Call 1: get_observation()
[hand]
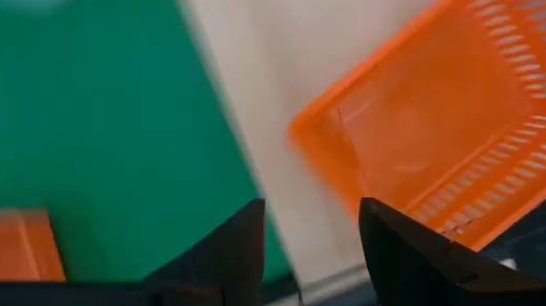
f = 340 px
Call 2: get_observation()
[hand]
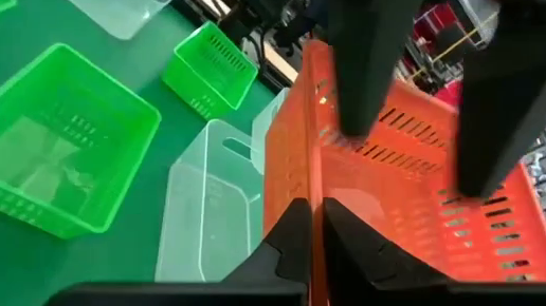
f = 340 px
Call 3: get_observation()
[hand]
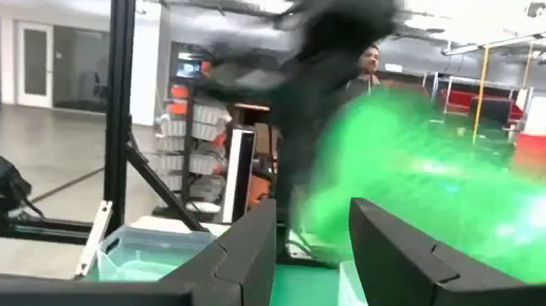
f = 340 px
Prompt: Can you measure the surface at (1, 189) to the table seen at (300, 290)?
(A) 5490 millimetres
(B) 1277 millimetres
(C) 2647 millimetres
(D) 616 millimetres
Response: D

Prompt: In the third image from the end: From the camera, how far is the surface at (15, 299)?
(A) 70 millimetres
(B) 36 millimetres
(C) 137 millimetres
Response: B

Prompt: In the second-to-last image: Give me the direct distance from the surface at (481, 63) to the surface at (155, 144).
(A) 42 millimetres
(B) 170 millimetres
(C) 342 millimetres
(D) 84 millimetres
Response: C

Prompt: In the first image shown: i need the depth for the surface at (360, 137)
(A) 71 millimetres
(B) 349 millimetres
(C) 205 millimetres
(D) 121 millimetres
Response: C

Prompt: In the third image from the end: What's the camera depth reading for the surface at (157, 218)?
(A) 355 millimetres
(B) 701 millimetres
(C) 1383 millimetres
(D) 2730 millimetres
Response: A

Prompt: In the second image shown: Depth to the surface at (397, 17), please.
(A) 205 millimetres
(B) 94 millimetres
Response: B

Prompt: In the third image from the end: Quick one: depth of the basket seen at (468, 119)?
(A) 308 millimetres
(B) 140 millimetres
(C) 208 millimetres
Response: C

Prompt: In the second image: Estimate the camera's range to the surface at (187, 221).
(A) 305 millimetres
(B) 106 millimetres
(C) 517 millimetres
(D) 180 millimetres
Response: A

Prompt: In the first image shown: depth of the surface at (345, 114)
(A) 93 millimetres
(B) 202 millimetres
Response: B

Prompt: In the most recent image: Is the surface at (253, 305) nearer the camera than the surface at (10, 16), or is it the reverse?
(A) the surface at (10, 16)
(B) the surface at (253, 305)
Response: B

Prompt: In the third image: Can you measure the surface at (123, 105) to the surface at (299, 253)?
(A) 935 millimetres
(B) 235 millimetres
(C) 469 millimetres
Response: C

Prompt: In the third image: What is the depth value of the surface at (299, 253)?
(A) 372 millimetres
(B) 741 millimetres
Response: B

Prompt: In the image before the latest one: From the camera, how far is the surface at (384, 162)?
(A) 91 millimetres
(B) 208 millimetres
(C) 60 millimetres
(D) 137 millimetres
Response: B

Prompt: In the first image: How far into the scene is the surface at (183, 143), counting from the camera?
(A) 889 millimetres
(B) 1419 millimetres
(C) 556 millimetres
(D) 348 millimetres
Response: D

